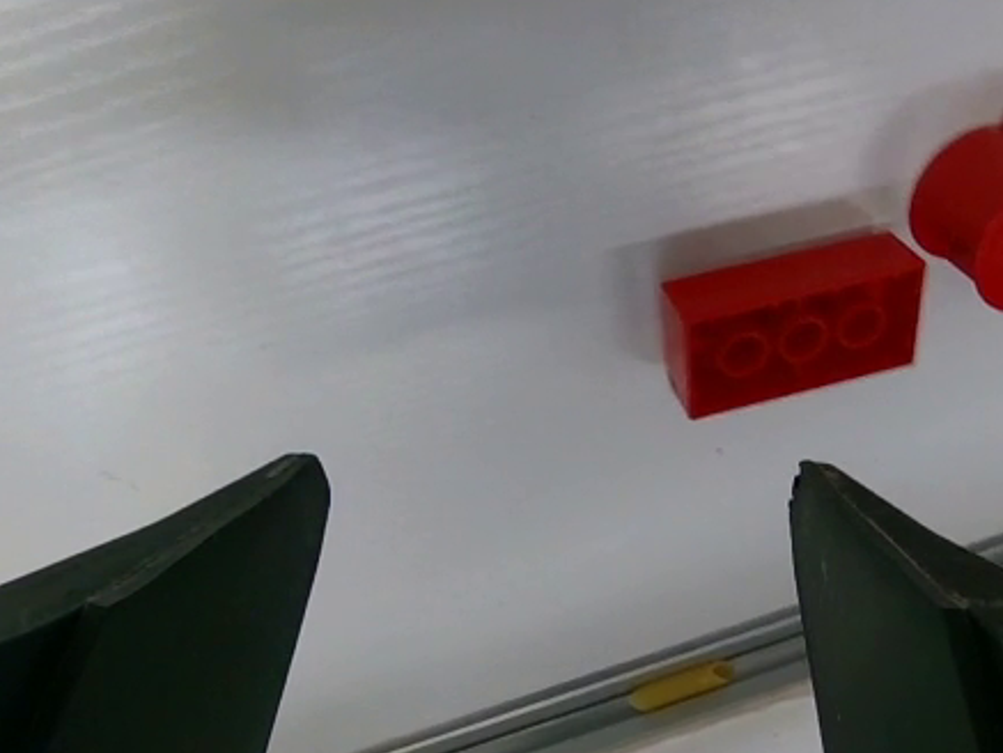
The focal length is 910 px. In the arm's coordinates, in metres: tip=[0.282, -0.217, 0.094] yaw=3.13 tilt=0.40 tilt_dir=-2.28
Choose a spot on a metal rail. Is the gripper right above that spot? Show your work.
Metal rail: at (584, 719)
Going straight down, the gripper lands at: (467, 264)
Offset right in the image ≈ 0.033 m
Offset up in the image ≈ -0.197 m
Image right, in the arm's axes = (cos(yaw), sin(yaw)) = (cos(3.13), sin(3.13)) = (-1.000, 0.012)
Image up, in the arm's axes = (-sin(yaw), cos(yaw)) = (-0.012, -1.000)
Move = offset right · image right + offset up · image up = 0.033 · (-1.000, 0.012) + (-0.197) · (-0.012, -1.000) = (-0.031, 0.197) m
New position = tip + move = (0.282, -0.217) + (-0.031, 0.197) = (0.251, -0.020) m
Length of the move = √((-0.031)² + 0.197²) = 0.199 m
Lined up (within 0.02 m)? 0.199 ≥ 0.02, so no
